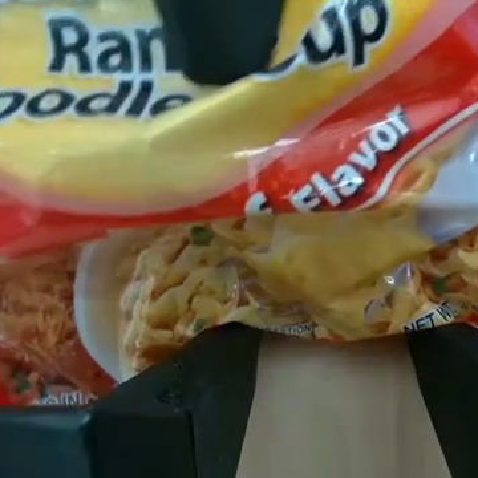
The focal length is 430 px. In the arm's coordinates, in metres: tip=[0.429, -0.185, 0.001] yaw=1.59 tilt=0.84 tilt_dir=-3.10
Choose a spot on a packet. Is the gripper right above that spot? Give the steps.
Packet: pixel (117, 206)
Going straight down, the gripper lands at: (333, 318)
Offset right in the image ≈ -0.035 m
Offset up in the image ≈ 0.001 m
Image right, in the arm's axes = (cos(yaw), sin(yaw)) = (cos(1.59), sin(1.59)) = (-0.019, 1.000)
Image up, in the arm's axes = (-sin(yaw), cos(yaw)) = (-1.000, -0.019)
Move = offset right × image right + offset up × image up = -0.035 × (-0.019, 1.000) + 0.001 × (-1.000, -0.019) = (0.000, -0.035) m
Target = tip + move = (0.429, -0.185) + (0.000, -0.035) = (0.429, -0.220) m
Length of the move = √(0.000² + (-0.035)²) = 0.035 m
Lined up (within 0.02 m)? 0.035 ≥ 0.02, so no
